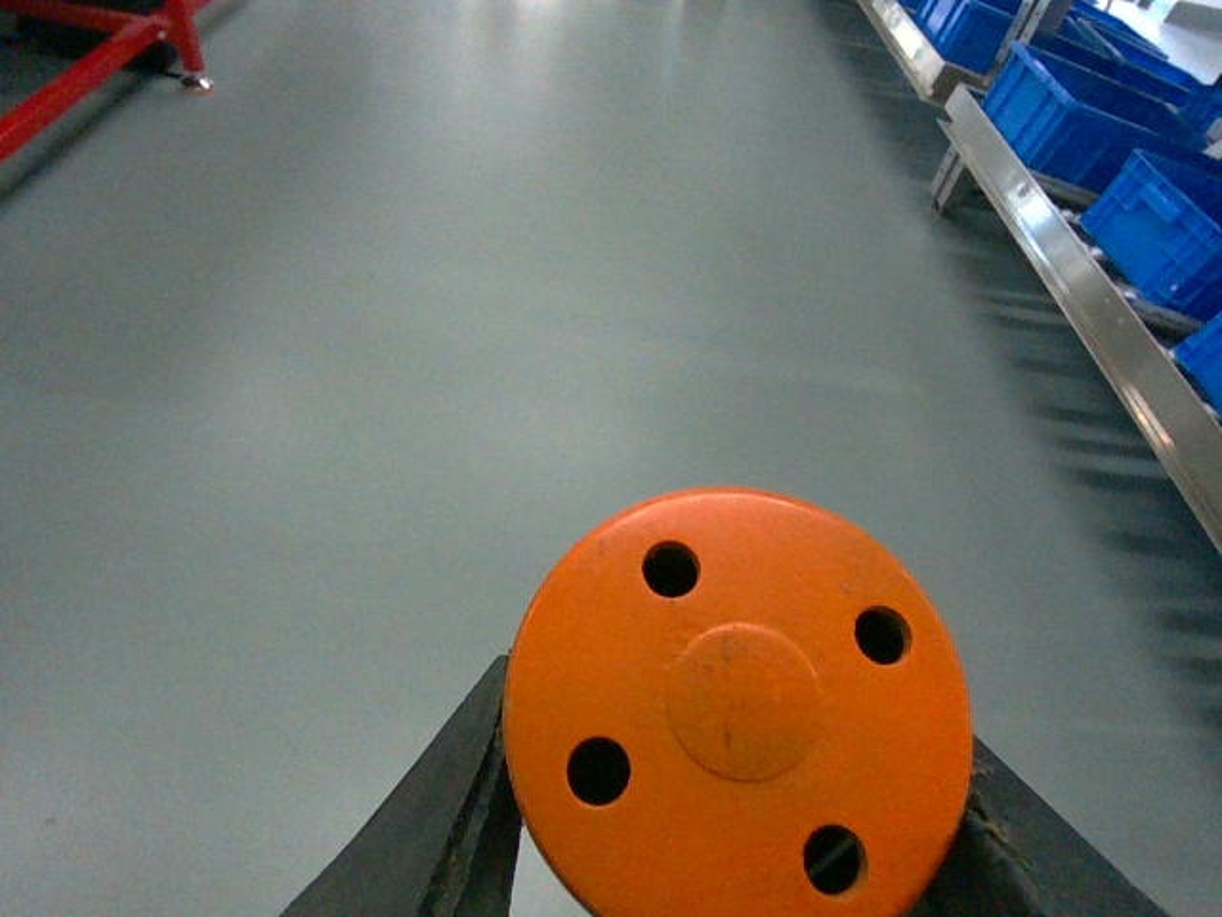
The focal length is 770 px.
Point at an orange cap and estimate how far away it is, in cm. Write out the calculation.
Position in the image: (739, 711)
Opposite edges: (505, 703), (967, 703)
Size in pixels = 967 − 505 = 462 px
Physical size ≈ 4.5 cm
Distance from the camera = focal length × physical size / size in pixels = 770 × 4.5 / 462 = 7.5 cm
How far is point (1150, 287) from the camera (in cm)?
150.7
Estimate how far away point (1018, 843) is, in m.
0.066
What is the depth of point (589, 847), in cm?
6.9
